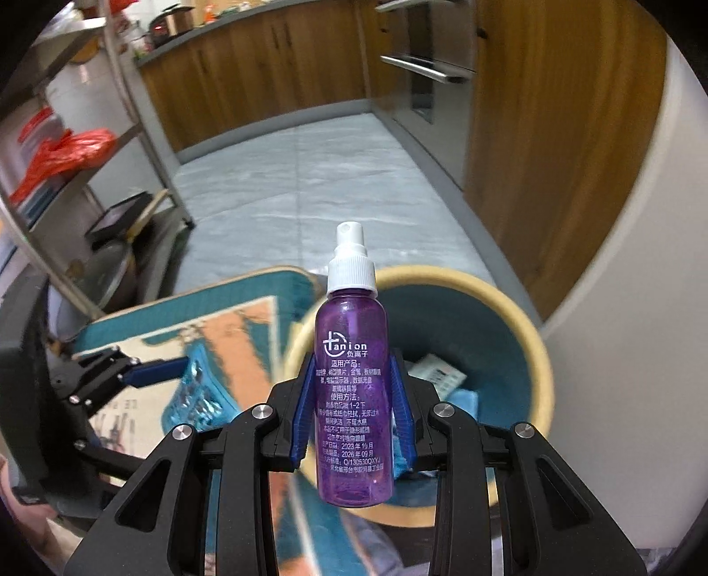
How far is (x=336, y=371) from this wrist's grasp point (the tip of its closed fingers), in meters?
0.03

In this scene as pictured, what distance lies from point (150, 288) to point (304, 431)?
2.329 feet

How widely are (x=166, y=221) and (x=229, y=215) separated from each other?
233 mm

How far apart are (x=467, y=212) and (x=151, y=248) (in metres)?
0.90

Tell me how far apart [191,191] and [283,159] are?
472 millimetres

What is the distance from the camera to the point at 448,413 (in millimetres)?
75

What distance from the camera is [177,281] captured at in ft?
2.34

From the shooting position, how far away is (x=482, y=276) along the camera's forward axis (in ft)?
1.97

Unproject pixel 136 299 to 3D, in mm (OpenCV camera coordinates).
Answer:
(-561, 16, 538)

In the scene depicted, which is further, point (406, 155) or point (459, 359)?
point (406, 155)

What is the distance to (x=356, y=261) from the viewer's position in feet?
0.39

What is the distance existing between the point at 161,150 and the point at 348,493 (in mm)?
1742

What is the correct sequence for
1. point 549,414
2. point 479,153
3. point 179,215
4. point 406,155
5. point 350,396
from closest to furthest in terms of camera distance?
point 350,396 < point 549,414 < point 479,153 < point 179,215 < point 406,155

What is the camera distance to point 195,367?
0.540ft

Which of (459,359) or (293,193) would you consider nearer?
(459,359)

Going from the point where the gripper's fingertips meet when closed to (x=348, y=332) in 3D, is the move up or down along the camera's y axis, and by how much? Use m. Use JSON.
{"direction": "up", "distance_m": 0.022}

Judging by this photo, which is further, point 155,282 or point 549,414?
point 155,282

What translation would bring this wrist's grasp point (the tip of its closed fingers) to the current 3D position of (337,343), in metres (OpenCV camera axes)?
(-0.008, -0.018, -0.028)

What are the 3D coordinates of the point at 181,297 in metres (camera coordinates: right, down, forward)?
(-0.263, 0.006, 0.355)

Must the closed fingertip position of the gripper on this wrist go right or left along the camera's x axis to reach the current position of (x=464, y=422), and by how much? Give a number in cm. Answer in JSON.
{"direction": "right", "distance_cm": 3.2}

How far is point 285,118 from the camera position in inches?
50.10

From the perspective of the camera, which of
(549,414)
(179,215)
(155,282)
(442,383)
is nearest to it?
(549,414)

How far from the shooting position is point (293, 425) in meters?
0.07

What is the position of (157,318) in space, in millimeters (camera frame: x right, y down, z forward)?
(-303, 38, 338)

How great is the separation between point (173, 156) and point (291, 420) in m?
1.81

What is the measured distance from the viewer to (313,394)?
10.3 centimetres

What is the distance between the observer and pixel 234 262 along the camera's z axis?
723 mm
